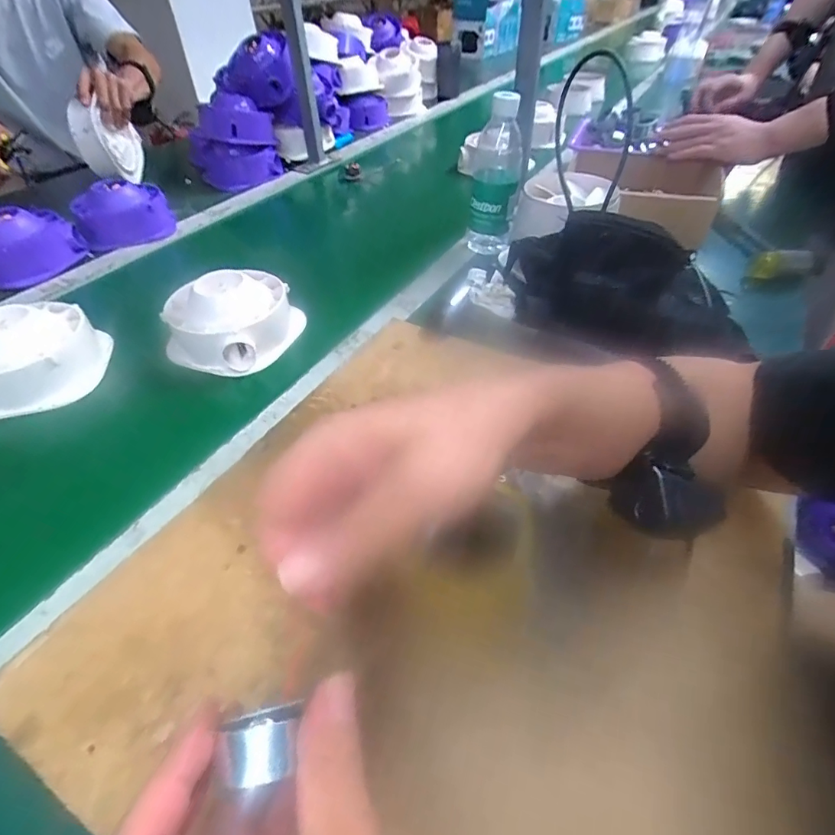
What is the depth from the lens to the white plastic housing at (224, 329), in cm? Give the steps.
Opposite edges: (161, 320), (306, 320)
Physical size parallel to the image plane ≈ 15.9 cm
Size in pixels = 306 - 161 = 145 px
Focal length ≈ 470 px
Depth = focal length · physical size / size in pixels = 470 · 15.9 / 145 = 51.5 cm
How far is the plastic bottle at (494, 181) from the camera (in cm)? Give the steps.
Opposite edges: (503, 90), (491, 254)
Physical size parallel to the image plane ≈ 21.7 cm
Size in pixels = √((503 - 491)² + (254 - 90)²) = 164 px
Depth = focal length · physical size / size in pixels = 470 · 21.7 / 164 = 62.2 cm
